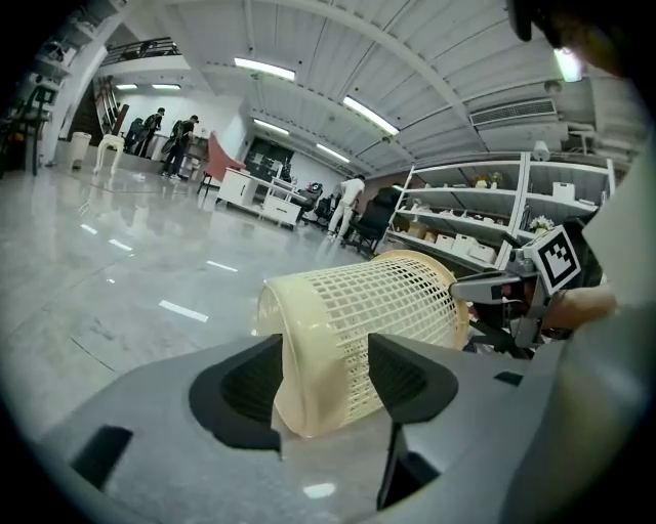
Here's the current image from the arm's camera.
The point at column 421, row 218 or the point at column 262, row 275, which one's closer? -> The point at column 262, row 275
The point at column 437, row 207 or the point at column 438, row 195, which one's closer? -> The point at column 438, row 195
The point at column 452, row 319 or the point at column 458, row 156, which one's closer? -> The point at column 452, row 319
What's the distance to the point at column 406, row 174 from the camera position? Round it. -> 12 ft
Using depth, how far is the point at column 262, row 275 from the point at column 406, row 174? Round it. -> 15 ft
